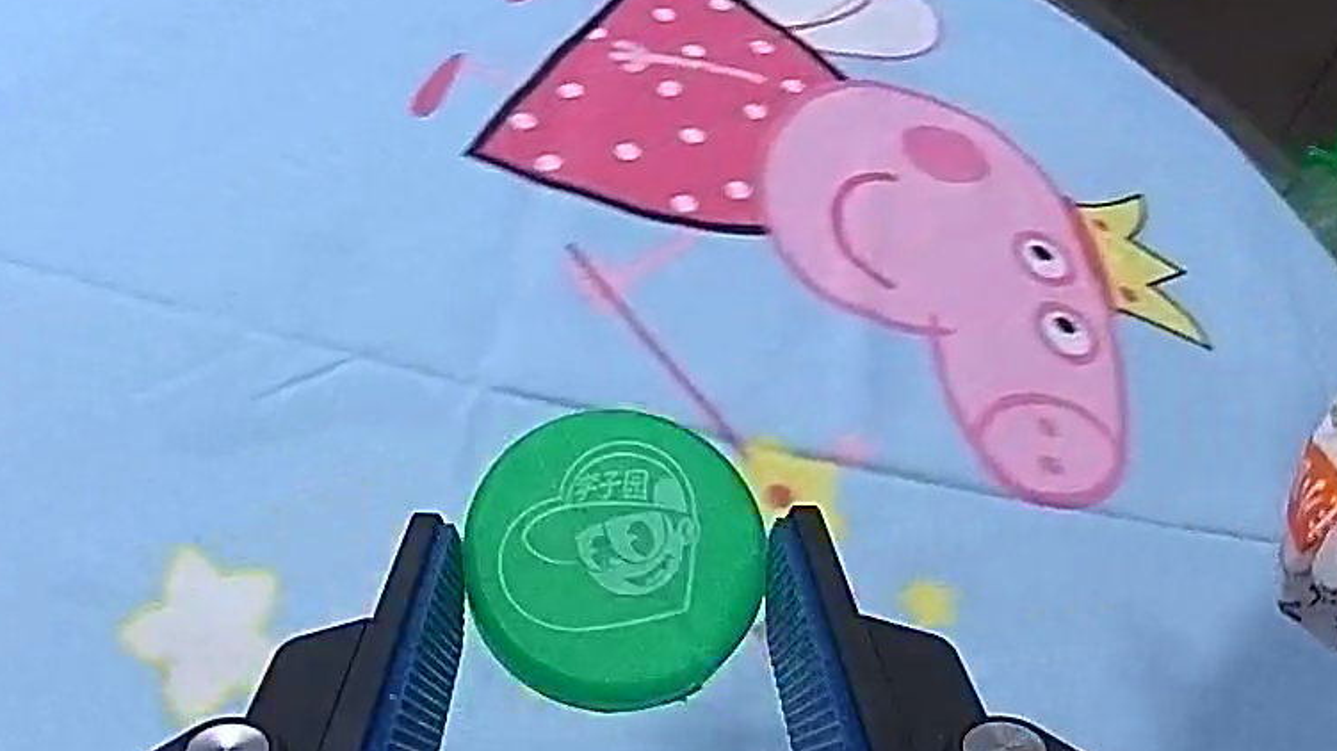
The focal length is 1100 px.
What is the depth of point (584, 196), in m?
0.307
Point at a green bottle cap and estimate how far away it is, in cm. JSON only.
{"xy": [611, 540], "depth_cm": 12.5}
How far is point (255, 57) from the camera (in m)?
0.324
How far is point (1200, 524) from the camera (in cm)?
26.4
